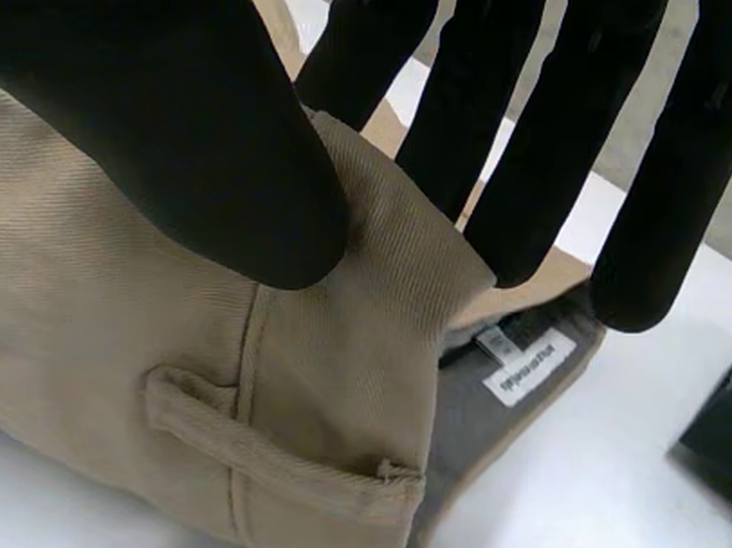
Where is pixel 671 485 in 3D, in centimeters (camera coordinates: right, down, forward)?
(14.1, 9.7, 31.4)

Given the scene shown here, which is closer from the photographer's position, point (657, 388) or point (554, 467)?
point (554, 467)

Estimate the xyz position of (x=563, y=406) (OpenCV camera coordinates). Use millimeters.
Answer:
(94, 63, 331)

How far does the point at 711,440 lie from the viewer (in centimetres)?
30.9

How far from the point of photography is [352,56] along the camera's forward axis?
0.139m

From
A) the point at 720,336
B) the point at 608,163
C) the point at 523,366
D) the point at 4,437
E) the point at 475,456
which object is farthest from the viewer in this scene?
the point at 608,163

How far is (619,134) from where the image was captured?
2.132ft

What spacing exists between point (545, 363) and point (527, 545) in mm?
107

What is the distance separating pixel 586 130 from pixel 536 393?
0.691ft

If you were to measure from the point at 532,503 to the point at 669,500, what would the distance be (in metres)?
0.080

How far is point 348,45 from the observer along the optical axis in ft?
0.454

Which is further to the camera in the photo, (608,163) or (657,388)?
(608,163)

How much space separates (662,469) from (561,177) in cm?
24.1

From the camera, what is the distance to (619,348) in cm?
39.9

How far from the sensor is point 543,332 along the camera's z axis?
35.6 cm

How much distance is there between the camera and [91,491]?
202 mm

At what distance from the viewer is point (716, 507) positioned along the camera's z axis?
1.028 ft

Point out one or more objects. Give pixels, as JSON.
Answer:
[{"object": "waist cloth", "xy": [56, 314]}]
